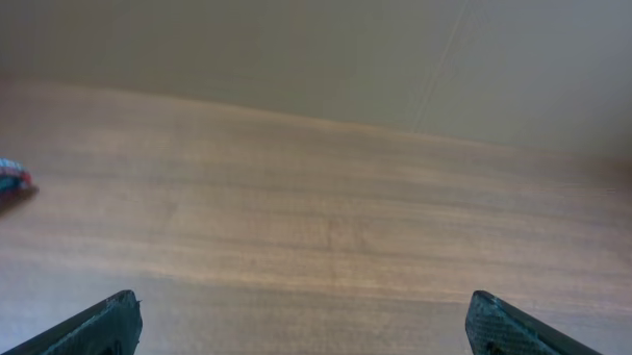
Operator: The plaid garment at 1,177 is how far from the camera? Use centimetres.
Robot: 30.9 cm
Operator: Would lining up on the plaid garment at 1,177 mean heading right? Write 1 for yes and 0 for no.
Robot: 0
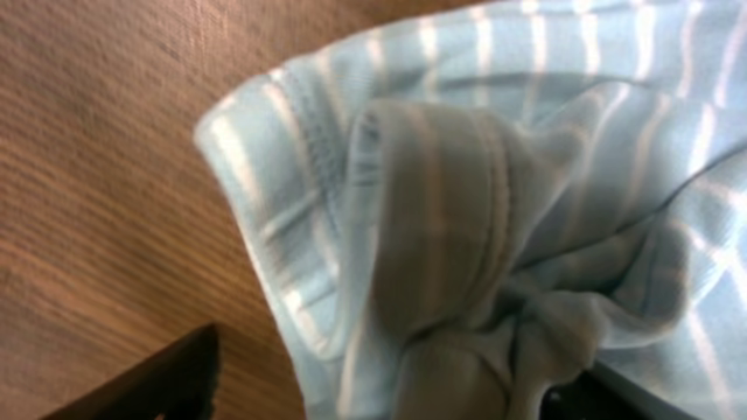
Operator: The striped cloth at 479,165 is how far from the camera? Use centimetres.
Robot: 7.5 cm
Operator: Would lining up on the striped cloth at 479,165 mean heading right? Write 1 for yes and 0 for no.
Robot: 1
